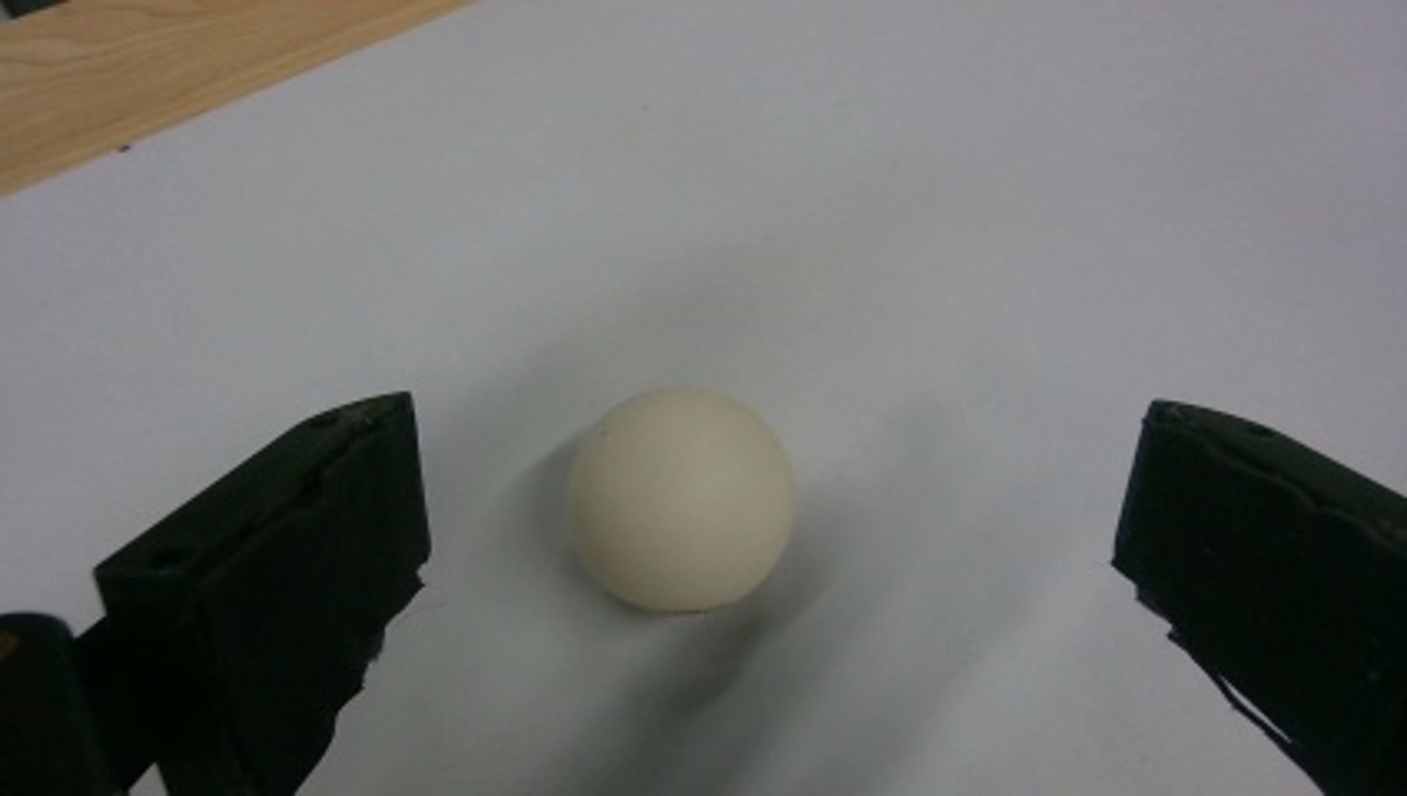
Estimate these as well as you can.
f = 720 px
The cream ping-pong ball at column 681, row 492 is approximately 0.038 m in width.
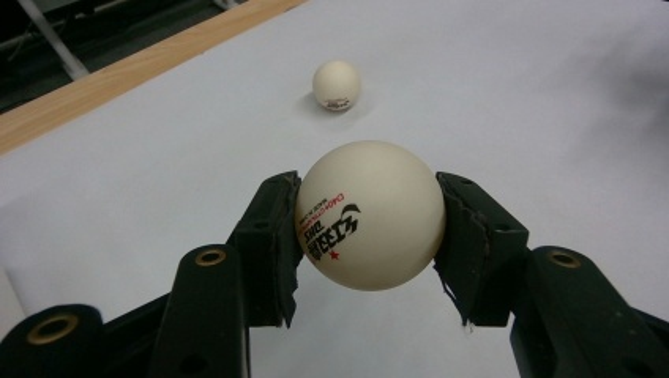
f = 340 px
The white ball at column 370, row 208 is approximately 0.033 m in width.
